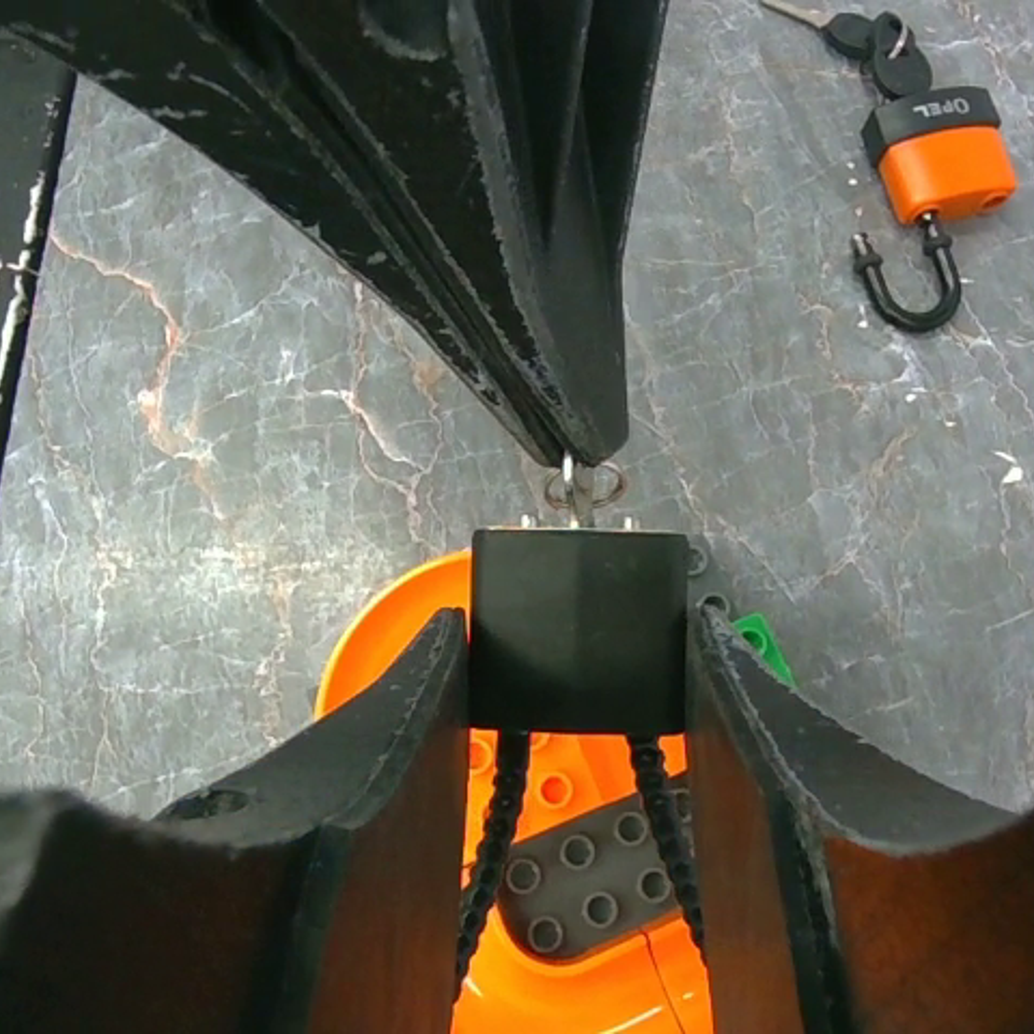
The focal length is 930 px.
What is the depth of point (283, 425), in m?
0.304
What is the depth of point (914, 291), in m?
0.331
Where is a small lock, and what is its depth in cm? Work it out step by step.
Location: (935, 149)
Edge pixels: (921, 93), (956, 218)
Apparent size = √((956 - 921)² + (218 - 93)²) = 130 px
True size ≈ 4.6 cm
Depth = focal length × true size / apparent size = 930 × 4.6 / 130 = 32.9 cm
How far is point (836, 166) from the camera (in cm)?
34.8
